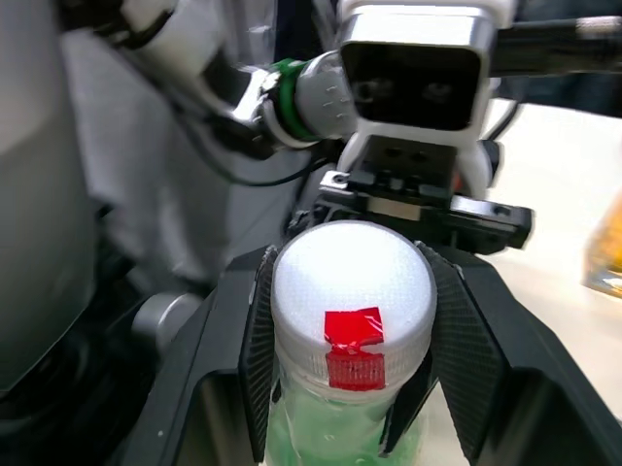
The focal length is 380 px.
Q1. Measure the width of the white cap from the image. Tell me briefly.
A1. Somewhere near 0.033m.

